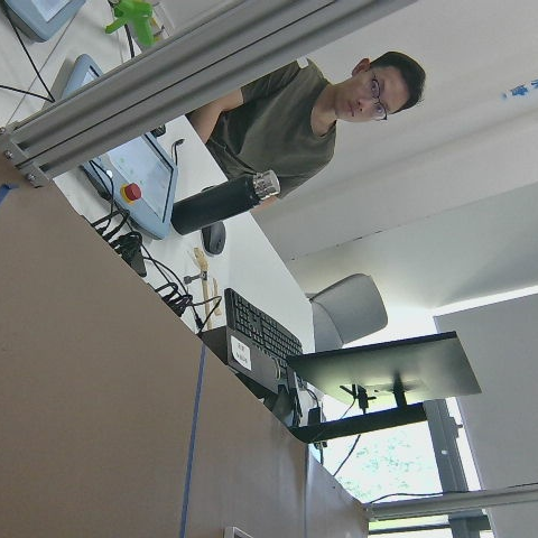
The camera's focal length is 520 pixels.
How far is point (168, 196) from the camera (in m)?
1.026
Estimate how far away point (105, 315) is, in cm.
62.5
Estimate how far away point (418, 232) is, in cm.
228.3
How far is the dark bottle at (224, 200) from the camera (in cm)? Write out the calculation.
Actual span: about 6.7 cm
Edges: (218, 185), (230, 216)
Apparent span = sqrt((230 - 218)^2 + (216 - 185)^2) = 33 px
Distance = focal length * actual span / apparent span = 520 * 6.7 / 33 = 105.6 cm
